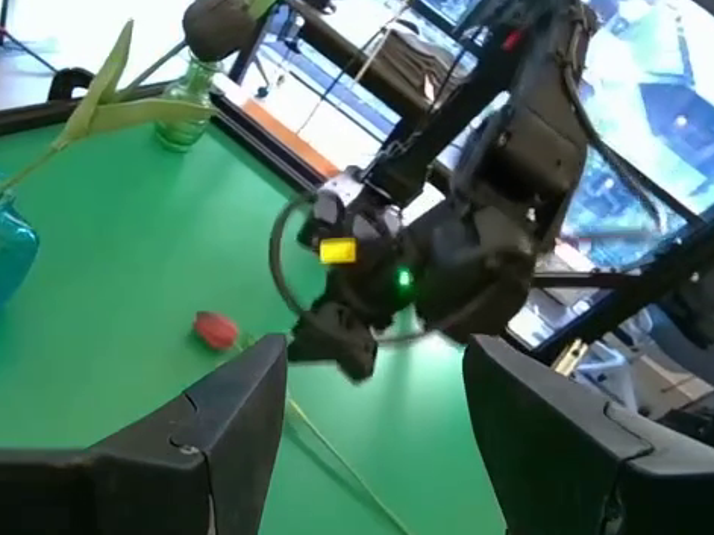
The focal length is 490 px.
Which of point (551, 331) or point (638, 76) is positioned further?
point (638, 76)

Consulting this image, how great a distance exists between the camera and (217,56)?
0.981ft

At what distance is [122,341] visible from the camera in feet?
1.439

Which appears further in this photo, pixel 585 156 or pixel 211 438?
pixel 585 156

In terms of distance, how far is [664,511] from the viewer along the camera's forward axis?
0.161 feet

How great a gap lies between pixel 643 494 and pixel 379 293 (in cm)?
32.5

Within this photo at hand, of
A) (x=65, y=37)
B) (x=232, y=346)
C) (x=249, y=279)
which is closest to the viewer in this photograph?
(x=232, y=346)

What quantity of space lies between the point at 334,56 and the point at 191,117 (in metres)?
0.858

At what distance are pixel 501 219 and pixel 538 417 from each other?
0.893ft

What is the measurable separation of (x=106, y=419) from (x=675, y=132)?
3.636m

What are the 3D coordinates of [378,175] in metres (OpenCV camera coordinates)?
(0.030, -0.137, 0.737)

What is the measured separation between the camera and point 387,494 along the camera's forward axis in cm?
49.8

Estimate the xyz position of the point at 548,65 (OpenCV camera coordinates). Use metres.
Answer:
(0.147, -0.156, 0.393)

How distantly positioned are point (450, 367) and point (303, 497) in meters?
0.397

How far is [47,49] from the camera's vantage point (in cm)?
206.6

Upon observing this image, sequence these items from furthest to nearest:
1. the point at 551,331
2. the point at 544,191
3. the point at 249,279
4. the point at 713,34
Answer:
the point at 713,34
the point at 551,331
the point at 249,279
the point at 544,191

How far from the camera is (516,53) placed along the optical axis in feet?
1.716

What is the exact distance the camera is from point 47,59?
201.4 cm

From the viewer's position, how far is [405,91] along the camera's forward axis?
3.431 feet

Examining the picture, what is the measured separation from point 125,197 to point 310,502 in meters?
0.396

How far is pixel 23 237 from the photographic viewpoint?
0.342 meters

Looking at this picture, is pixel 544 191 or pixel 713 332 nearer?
pixel 544 191

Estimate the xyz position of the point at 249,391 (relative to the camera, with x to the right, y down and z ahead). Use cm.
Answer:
(-1.7, 1.9, 7.5)
